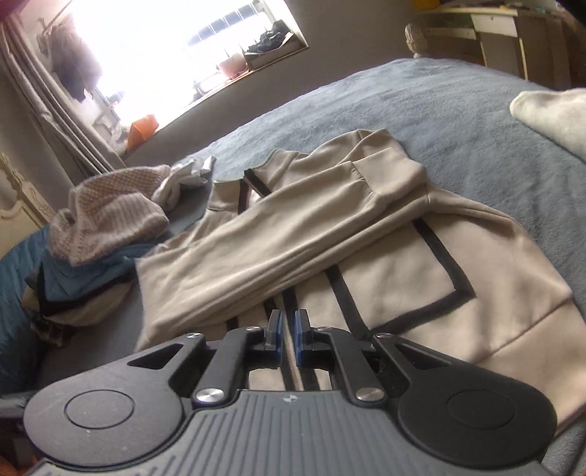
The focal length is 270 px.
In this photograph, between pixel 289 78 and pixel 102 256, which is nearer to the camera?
pixel 102 256

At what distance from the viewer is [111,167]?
57.30 inches

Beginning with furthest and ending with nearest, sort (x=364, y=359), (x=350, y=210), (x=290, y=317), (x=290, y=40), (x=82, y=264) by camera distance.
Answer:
(x=290, y=40) > (x=82, y=264) > (x=350, y=210) > (x=290, y=317) > (x=364, y=359)

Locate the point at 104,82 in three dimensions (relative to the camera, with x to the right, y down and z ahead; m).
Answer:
(-1.694, -1.542, 1.701)

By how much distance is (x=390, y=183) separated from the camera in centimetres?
30.4

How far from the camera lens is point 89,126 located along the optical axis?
1.31 metres

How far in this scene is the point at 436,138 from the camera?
1.176 feet

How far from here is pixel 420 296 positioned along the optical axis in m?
0.22

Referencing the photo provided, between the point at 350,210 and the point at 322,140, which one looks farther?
the point at 322,140

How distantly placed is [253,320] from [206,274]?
10.9 cm

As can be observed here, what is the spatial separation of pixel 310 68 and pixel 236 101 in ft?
1.58

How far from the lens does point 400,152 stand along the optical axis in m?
0.35

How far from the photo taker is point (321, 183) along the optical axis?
377 mm

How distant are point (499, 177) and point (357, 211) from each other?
0.19 metres

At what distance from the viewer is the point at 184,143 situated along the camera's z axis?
156.3 cm

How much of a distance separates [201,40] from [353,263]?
2347mm

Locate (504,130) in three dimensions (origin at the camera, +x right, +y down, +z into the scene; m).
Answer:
(0.337, -0.190, 0.300)

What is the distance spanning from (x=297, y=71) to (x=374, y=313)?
1578 mm

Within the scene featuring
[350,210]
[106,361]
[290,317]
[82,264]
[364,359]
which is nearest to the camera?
[364,359]

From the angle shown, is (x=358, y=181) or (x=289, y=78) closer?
(x=358, y=181)

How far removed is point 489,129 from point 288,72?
138.0cm

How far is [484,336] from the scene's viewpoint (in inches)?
6.45

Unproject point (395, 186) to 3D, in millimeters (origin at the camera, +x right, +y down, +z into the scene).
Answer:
(121, -75, 293)
